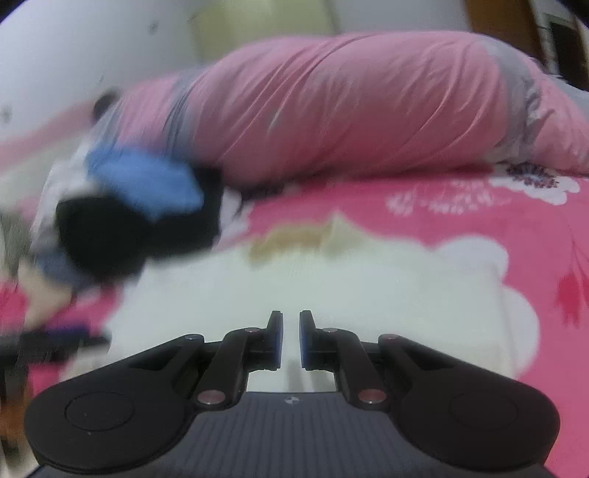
depth to the rolled pink duvet at 350,103:
35.1 centimetres
depth to the collar at 306,239:
27.9 centimetres
more remote of the point at 441,66 and the point at 120,119:
The point at 120,119
